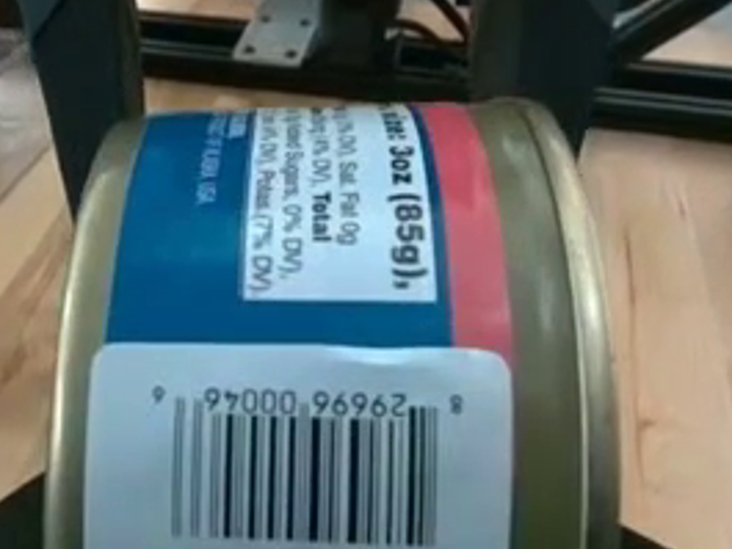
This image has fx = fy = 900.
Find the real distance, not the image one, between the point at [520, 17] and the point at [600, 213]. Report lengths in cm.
46.7 centimeters.
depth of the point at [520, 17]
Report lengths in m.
0.116 meters.
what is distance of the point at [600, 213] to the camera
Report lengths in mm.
569 millimeters.
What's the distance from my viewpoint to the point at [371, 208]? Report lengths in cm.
8.0 centimeters.
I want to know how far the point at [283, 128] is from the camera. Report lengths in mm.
90 millimeters.
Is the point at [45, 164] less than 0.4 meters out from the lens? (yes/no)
No.
